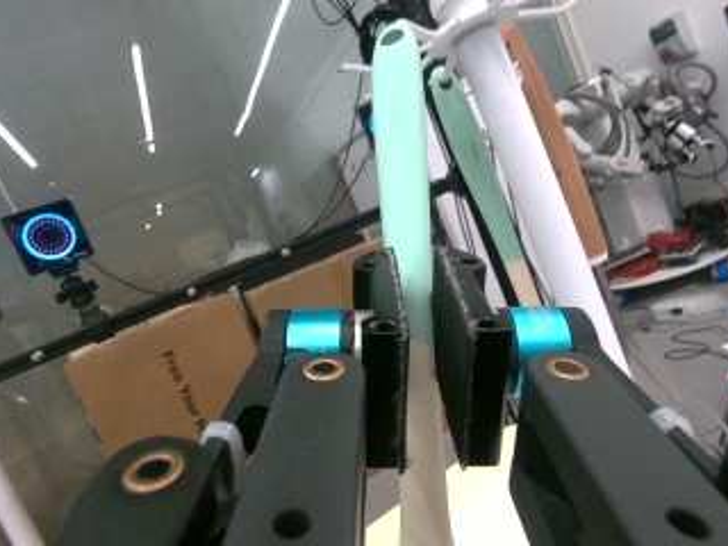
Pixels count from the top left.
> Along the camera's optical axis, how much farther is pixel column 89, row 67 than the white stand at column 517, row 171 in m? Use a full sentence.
Depth-wise, pixel column 89, row 67 exceeds the white stand at column 517, row 171 by 2.46 meters.
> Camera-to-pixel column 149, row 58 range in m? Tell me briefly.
Pixel column 149, row 58 sits 2.78 meters from the camera.
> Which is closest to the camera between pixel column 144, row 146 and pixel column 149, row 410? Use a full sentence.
Of pixel column 144, row 146 and pixel column 149, row 410, the shallower in depth is pixel column 149, row 410.
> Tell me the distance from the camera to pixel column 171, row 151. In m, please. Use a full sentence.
Pixel column 171, row 151 lies at roughly 2.82 meters from the camera.
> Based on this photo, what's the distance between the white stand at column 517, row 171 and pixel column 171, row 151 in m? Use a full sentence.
The direct distance between the white stand at column 517, row 171 and pixel column 171, row 151 works out to 2.93 meters.
